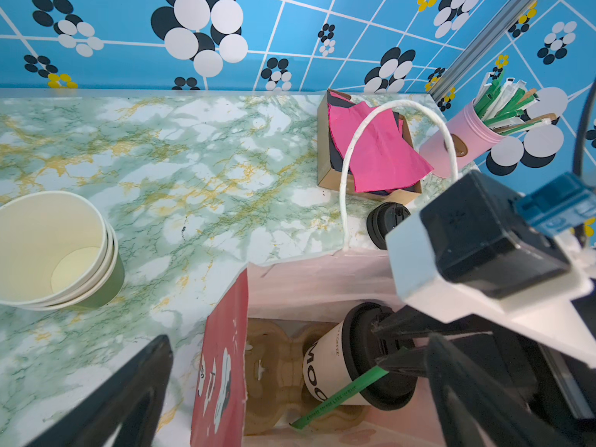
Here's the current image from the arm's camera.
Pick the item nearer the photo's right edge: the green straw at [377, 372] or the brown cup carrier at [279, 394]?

the green straw

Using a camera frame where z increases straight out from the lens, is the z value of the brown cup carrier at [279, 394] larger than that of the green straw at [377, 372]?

yes

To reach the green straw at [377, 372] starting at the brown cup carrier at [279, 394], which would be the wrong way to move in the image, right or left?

left

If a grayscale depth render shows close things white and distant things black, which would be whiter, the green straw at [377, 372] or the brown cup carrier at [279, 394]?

the green straw

